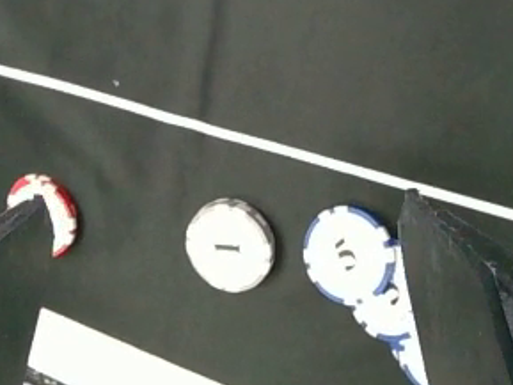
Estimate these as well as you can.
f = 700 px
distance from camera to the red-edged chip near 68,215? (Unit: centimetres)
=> Roughly 34 centimetres from the viewpoint.
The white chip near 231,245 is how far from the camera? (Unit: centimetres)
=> Its depth is about 30 centimetres.
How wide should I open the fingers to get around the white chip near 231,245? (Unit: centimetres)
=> Around 4 centimetres, I'd say.
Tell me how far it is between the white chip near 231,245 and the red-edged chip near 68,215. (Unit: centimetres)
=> I get 9 centimetres.
